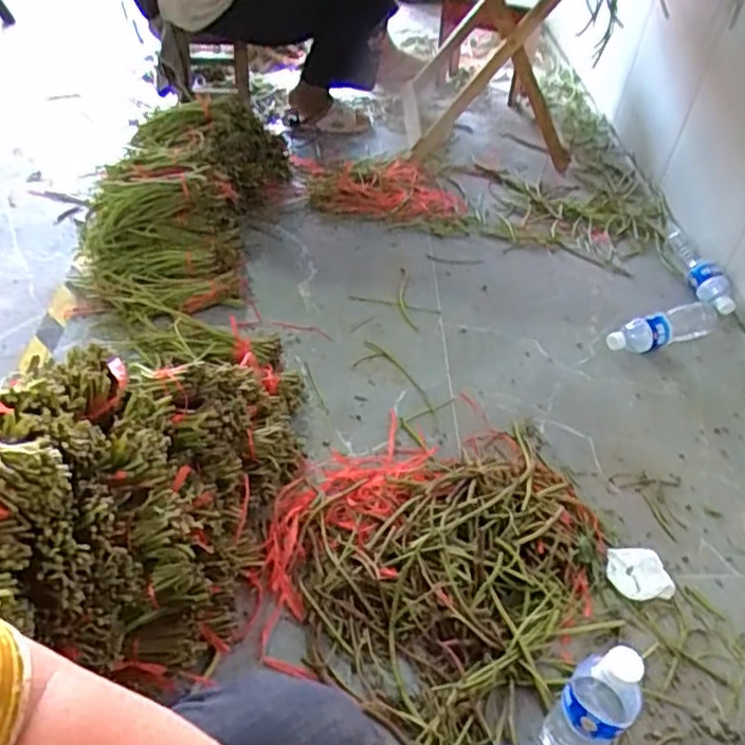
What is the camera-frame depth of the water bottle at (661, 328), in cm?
127.6
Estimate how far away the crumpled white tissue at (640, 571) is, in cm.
91.1
